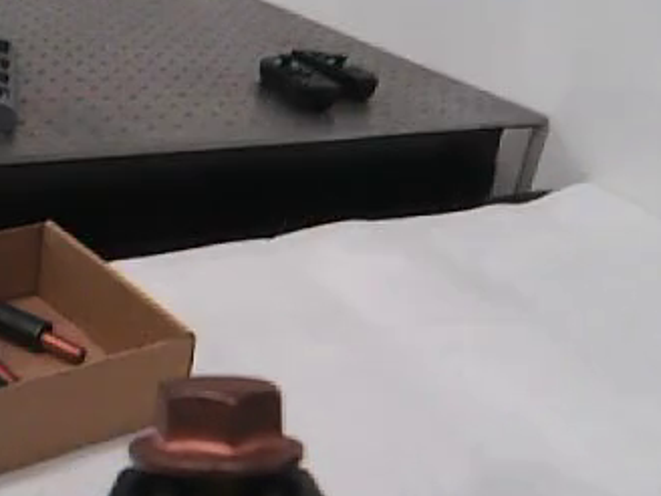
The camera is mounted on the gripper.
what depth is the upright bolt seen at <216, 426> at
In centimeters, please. Its depth is about 11 centimetres.
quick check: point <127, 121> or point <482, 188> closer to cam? Point <127, 121>, I think.
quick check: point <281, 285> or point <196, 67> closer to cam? The nearer one is point <281, 285>.
